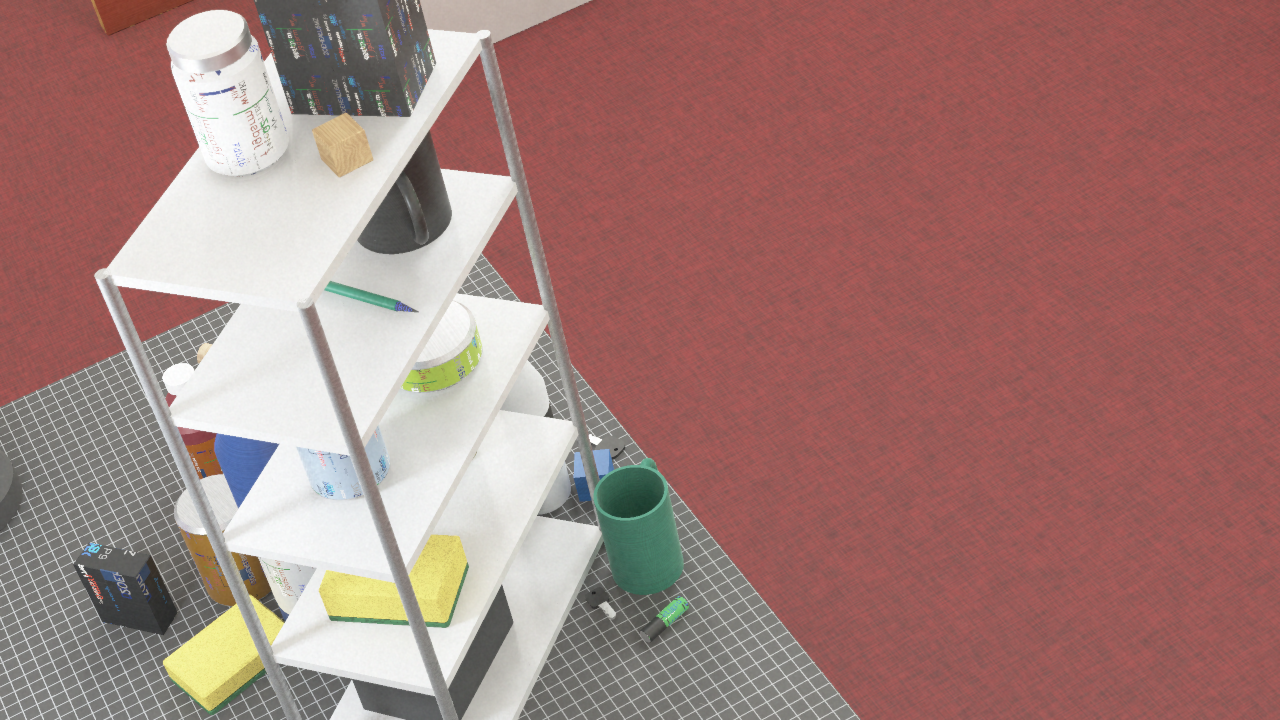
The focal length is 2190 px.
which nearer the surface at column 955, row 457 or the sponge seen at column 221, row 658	the sponge seen at column 221, row 658
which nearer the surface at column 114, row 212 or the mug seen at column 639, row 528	the mug seen at column 639, row 528
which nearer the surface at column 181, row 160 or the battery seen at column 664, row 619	the battery seen at column 664, row 619
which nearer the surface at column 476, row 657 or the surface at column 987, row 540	the surface at column 476, row 657
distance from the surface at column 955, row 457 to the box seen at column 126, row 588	4.3 feet
